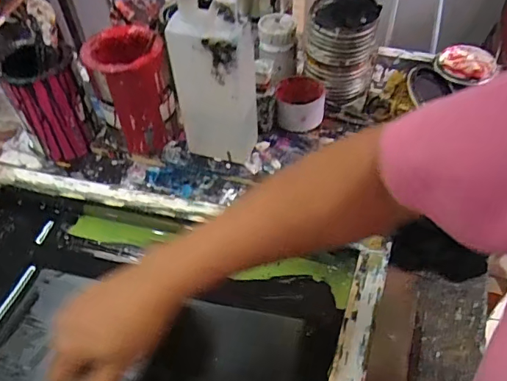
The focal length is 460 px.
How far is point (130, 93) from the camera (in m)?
0.616
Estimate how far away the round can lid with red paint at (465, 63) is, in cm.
80.7
